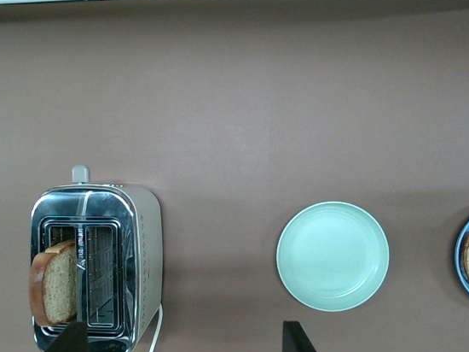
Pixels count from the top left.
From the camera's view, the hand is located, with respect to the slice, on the right.
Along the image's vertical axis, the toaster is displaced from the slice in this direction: up.
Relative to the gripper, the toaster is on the left.
